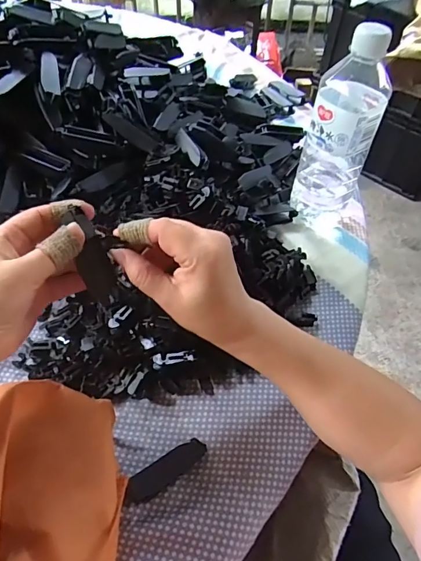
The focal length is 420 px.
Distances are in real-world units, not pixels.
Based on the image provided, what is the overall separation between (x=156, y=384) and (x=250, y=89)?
0.56 meters

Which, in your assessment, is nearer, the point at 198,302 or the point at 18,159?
the point at 198,302

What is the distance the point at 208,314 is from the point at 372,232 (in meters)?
1.52

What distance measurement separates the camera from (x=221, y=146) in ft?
1.66

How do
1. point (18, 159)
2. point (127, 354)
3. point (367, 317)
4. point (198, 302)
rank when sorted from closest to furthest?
point (198, 302) → point (127, 354) → point (18, 159) → point (367, 317)

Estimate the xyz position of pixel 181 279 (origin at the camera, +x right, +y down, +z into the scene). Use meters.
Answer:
(-0.020, -0.001, 0.297)

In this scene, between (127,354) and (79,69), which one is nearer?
(127,354)

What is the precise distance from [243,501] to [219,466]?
0.03 metres

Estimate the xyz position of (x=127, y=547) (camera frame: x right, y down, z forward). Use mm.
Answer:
(-59, 191, 303)

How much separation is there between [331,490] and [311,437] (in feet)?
0.88

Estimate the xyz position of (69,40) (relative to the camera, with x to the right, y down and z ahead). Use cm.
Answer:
(-16.7, -28.5, 50.3)

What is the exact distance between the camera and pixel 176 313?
30.4 centimetres

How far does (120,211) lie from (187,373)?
0.567ft

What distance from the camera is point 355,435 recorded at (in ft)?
1.07

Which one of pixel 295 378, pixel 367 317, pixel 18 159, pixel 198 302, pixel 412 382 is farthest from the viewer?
pixel 367 317

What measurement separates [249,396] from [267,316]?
8.9 cm

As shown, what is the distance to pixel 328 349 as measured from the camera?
345 millimetres

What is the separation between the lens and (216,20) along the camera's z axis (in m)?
2.20

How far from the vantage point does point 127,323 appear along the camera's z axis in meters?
0.39

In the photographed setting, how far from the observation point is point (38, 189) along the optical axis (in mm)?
466

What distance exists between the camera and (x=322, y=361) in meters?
0.34

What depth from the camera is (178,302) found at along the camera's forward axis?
29.9cm

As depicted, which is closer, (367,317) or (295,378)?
(295,378)
